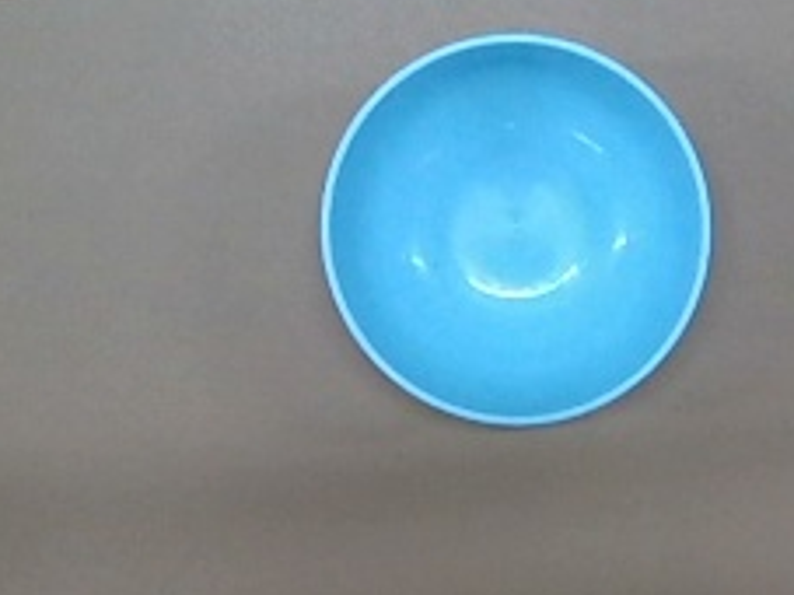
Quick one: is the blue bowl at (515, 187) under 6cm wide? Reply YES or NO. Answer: NO
